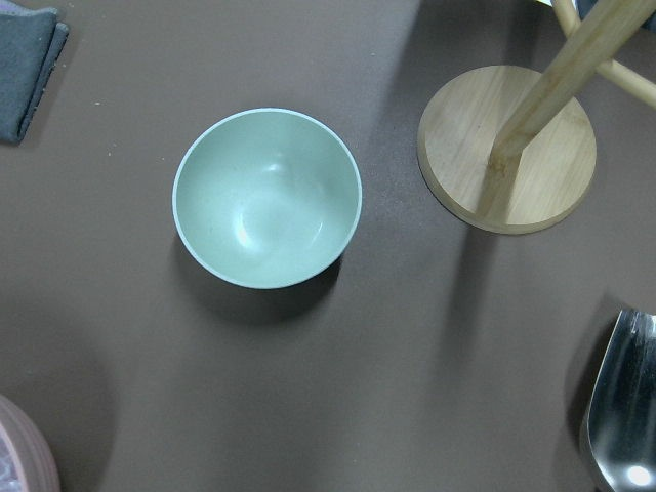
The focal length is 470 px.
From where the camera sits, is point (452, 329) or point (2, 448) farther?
point (452, 329)

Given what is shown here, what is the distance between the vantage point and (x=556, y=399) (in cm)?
35.8

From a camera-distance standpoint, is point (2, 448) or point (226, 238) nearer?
point (2, 448)

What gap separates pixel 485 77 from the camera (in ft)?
1.34

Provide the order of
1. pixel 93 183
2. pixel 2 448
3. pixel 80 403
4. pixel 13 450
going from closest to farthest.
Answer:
pixel 13 450 → pixel 2 448 → pixel 80 403 → pixel 93 183

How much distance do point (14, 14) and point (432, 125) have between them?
38.4 cm

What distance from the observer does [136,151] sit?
1.322 ft

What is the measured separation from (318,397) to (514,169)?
240 millimetres

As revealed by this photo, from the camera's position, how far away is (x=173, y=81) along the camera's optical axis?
418 millimetres

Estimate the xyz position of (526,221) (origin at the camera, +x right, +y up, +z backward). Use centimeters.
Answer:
(15.8, 1.8, -38.1)

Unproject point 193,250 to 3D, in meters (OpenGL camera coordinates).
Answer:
(-0.093, -0.004, -0.325)

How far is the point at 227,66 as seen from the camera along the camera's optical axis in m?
0.42

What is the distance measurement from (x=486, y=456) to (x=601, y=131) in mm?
288

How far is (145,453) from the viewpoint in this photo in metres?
0.35

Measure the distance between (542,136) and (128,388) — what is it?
387mm

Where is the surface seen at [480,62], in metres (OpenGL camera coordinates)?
(0.135, 0.164, -0.425)

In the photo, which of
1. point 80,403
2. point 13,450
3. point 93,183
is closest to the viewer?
point 13,450

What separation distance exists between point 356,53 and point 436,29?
78 mm

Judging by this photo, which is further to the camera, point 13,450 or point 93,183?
point 93,183

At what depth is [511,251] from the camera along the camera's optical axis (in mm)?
385

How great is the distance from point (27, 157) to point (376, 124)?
299 mm

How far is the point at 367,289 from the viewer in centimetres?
37.7

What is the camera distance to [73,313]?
1.217ft
